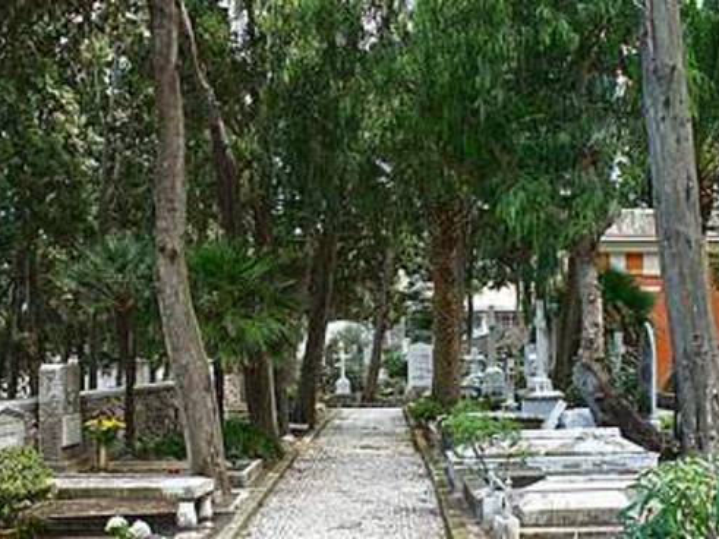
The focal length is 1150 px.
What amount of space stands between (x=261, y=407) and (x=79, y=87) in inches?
318

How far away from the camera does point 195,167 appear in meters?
23.0

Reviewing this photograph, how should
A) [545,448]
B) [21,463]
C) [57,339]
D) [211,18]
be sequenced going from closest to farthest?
[21,463], [545,448], [211,18], [57,339]

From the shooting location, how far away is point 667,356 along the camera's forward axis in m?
27.4

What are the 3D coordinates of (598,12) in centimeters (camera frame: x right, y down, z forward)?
(281, -302, 1360)

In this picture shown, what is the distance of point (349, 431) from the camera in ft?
85.7

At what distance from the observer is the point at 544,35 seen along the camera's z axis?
13445 millimetres

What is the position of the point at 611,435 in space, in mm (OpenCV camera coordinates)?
(2906, 1918, 13357)

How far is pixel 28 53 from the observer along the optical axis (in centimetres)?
1552

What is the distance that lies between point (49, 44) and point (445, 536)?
9.06m

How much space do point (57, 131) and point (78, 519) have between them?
12988 millimetres

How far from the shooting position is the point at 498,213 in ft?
45.2

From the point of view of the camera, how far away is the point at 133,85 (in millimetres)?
22116

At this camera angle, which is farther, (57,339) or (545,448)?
(57,339)

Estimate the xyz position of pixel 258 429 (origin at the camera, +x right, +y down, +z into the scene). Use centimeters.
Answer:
(-162, 257, 1846)

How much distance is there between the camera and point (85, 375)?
3113 centimetres

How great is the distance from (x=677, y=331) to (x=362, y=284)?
1114 inches

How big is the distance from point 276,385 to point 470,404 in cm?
668

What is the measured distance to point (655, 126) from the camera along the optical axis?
342 inches

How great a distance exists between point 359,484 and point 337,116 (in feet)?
19.4

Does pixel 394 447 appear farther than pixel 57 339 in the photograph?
No

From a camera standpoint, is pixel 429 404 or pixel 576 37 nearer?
pixel 576 37

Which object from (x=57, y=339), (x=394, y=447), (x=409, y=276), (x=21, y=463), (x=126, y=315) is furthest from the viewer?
(x=409, y=276)
